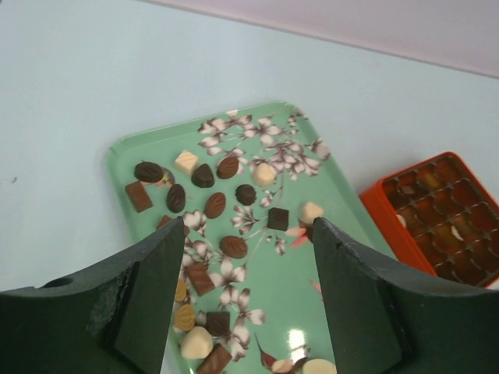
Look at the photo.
If only the right half of the picture were kept, would the part of the orange box @ (432,209) be cropped out? no
If you stood in front of the camera facing into its lens, which hand would be on the side of the orange box @ (432,209): left or right? left
